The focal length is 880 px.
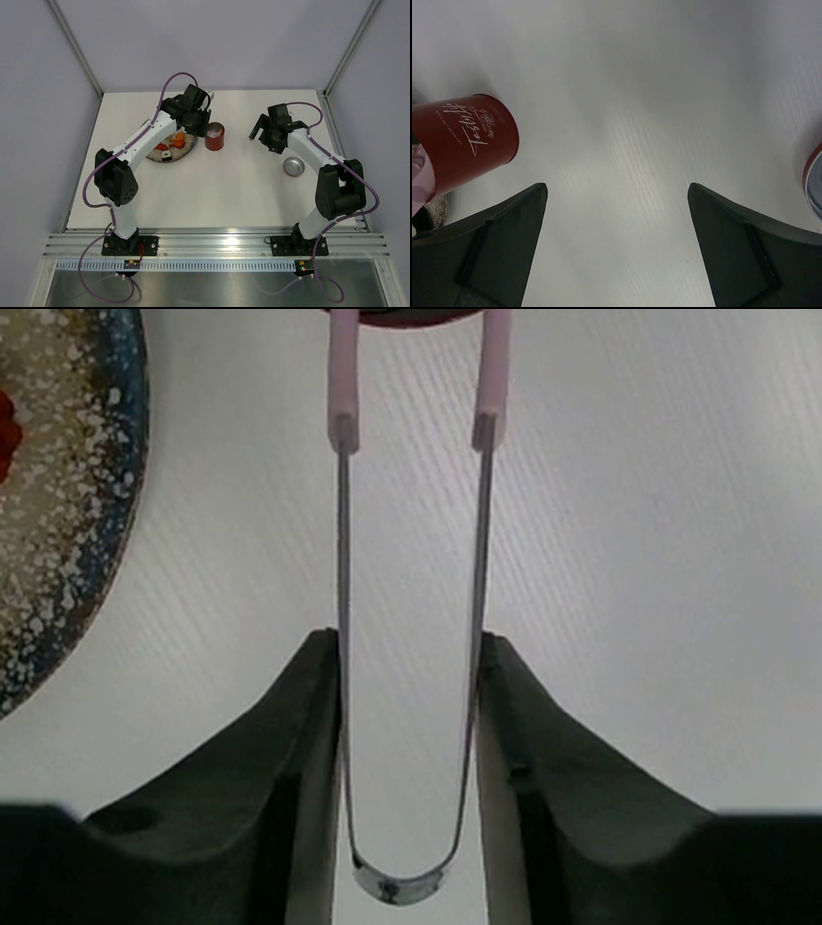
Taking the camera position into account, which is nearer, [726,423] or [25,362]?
[25,362]

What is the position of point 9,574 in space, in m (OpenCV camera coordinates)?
(-0.133, -0.015, 0.294)

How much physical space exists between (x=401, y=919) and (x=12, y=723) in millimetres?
174

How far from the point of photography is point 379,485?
1.017ft

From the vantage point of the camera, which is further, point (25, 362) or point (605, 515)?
point (605, 515)

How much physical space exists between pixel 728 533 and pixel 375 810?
17.6cm

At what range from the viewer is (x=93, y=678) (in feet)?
1.053

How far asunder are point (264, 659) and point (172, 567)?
0.048 metres

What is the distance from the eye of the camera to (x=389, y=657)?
0.335 m

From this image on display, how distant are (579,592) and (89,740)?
0.190 m

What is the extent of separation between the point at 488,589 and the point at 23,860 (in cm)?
29.9

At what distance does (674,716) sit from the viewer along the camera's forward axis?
0.363 m

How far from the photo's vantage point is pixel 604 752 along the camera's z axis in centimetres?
9.8

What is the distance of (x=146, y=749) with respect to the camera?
334mm

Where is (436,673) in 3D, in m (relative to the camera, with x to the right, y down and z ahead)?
(0.010, 0.021, 0.340)

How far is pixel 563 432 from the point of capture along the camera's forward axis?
1.024ft

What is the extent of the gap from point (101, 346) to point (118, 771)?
15.7 centimetres

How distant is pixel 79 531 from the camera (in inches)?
11.34

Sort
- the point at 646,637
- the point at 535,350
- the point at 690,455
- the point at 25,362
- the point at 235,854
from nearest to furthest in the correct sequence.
the point at 235,854 → the point at 25,362 → the point at 535,350 → the point at 690,455 → the point at 646,637

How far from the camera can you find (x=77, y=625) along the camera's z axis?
11.53 inches

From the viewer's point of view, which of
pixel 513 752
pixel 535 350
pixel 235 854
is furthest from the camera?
pixel 535 350

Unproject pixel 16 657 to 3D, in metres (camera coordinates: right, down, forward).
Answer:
(-0.132, 0.013, 0.299)

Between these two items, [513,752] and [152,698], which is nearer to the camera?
[513,752]
